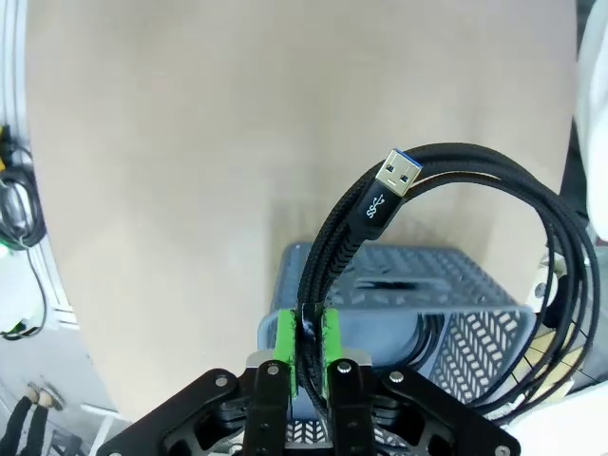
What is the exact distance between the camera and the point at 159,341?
389mm

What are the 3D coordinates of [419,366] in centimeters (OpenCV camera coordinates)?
(14.5, 16.4, 39.4)

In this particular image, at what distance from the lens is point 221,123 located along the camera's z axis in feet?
0.945

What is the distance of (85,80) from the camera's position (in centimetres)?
26.4

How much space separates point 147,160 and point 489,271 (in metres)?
0.384

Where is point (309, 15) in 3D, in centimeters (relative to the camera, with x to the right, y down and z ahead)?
(0.5, -18.6, 25.1)

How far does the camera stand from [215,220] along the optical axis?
0.326 metres

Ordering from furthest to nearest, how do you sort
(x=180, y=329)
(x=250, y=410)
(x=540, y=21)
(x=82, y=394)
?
(x=82, y=394)
(x=180, y=329)
(x=540, y=21)
(x=250, y=410)

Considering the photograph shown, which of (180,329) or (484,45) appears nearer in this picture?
(484,45)

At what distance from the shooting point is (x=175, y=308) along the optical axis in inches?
14.51

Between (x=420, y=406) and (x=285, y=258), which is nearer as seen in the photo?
(x=420, y=406)

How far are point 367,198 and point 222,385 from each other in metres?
0.077

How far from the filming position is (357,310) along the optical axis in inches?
8.82

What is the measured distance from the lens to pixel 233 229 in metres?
0.330

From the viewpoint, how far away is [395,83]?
0.902 ft

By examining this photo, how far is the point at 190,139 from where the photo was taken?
11.54 inches

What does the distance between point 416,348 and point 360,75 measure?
1.029 ft

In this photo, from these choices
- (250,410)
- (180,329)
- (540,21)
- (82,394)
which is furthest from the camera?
(82,394)

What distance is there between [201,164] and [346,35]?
0.569 feet

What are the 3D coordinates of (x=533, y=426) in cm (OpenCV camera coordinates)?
(45.6, 37.9, 49.6)

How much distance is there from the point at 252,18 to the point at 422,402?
0.295 meters

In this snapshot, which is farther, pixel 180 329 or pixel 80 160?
pixel 180 329

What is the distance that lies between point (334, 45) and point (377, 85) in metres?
0.052
